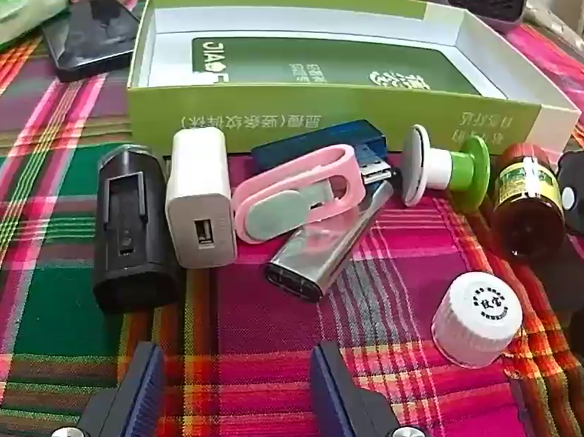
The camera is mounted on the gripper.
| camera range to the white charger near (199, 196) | 13cm |
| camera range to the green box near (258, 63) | 25cm |
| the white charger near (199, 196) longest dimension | 5cm |
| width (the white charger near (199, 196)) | 2cm |
